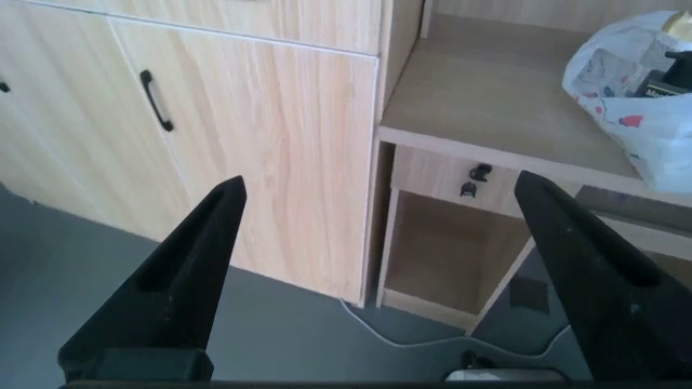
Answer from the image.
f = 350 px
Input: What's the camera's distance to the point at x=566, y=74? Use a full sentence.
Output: The distance between the lens and the point at x=566, y=74 is 57.1 cm.
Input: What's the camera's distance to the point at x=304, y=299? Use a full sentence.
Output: The distance between the lens and the point at x=304, y=299 is 106.5 cm.
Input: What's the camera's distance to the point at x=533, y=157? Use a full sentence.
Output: The distance between the lens and the point at x=533, y=157 is 49.9 cm.
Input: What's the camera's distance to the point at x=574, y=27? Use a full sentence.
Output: The distance between the lens and the point at x=574, y=27 is 72.7 cm.
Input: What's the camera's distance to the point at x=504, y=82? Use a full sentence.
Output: The distance between the lens and the point at x=504, y=82 is 61.5 cm.
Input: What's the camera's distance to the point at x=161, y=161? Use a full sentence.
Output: The distance between the lens and the point at x=161, y=161 is 76.1 cm.
